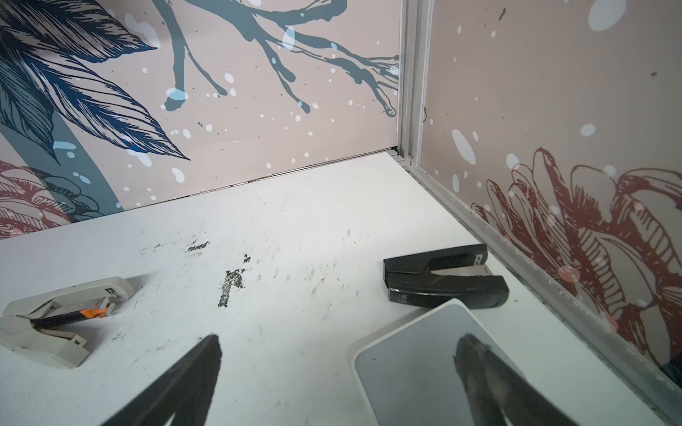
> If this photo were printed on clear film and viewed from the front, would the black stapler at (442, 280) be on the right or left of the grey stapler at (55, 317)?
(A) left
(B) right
B
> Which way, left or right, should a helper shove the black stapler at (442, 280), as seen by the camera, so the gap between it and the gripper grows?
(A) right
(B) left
A
